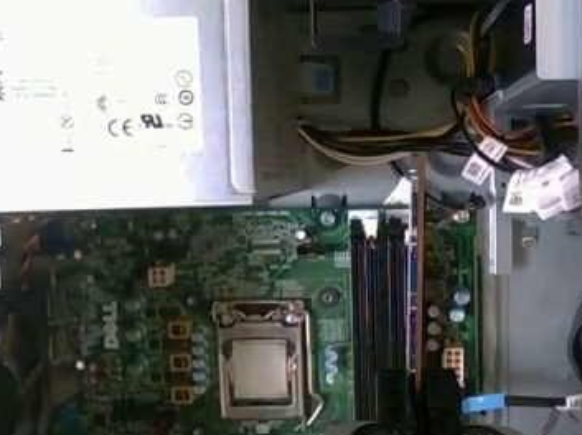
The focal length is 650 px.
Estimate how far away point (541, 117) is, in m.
0.336
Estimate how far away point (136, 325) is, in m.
0.361
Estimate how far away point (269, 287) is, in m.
0.359
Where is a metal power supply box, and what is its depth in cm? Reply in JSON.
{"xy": [84, 86], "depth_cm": 21.0}
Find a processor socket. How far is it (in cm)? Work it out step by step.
Position in the image: (262, 333)
Opposite edges: (261, 301), (273, 419)
Size in pixels = √((273 - 261)² + (419 - 301)²) = 119 px
Physical size ≈ 6.6 cm
Depth = focal length · physical size / size in pixels = 650 · 6.6 / 119 = 36.1 cm
